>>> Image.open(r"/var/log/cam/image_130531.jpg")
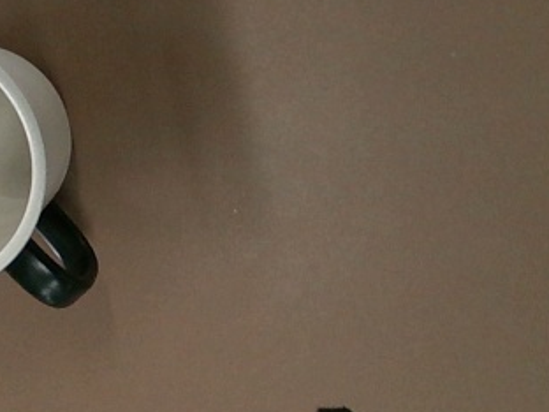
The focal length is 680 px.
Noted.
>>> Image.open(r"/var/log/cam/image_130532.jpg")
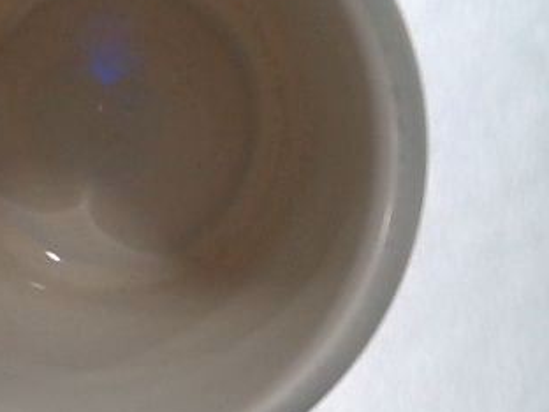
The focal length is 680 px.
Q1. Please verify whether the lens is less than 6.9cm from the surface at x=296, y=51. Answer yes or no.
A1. no

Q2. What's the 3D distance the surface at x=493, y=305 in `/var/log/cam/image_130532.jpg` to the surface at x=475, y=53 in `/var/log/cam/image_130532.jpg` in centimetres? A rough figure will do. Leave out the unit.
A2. 9

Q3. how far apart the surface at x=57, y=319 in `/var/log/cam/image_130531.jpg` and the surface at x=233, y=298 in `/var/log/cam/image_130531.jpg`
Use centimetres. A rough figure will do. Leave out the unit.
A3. 9

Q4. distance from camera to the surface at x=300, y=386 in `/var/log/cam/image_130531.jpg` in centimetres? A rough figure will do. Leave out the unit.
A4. 35

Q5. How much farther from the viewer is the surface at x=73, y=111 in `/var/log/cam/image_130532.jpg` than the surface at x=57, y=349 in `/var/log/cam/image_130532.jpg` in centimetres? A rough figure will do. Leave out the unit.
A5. 4

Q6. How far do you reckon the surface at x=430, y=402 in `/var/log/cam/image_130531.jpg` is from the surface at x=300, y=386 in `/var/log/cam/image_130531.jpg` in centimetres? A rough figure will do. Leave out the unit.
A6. 6

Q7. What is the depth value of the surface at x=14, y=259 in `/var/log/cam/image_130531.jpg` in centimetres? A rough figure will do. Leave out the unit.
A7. 25

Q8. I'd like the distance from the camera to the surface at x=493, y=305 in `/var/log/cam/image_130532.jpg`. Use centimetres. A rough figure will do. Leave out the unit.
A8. 26

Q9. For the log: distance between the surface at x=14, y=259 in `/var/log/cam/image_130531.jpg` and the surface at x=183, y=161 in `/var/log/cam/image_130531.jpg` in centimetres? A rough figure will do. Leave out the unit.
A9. 10

